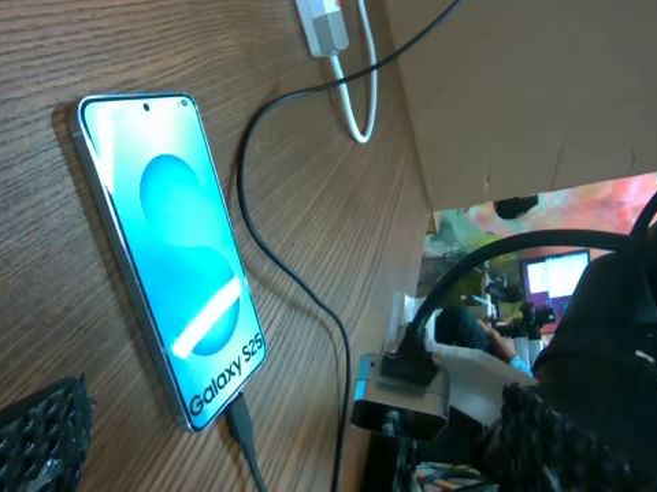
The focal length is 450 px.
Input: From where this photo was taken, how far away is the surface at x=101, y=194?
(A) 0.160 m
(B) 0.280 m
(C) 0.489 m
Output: (A) 0.160 m
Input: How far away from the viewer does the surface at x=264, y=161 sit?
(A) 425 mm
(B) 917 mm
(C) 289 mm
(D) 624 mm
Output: (C) 289 mm
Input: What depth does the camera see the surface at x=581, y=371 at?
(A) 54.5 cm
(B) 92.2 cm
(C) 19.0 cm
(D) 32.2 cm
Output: (C) 19.0 cm
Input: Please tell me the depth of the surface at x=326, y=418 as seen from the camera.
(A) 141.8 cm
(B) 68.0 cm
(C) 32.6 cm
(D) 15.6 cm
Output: (C) 32.6 cm
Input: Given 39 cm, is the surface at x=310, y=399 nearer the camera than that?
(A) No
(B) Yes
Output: (B) Yes
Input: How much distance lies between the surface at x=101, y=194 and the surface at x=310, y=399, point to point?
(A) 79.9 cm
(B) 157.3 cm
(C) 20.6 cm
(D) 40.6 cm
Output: (C) 20.6 cm
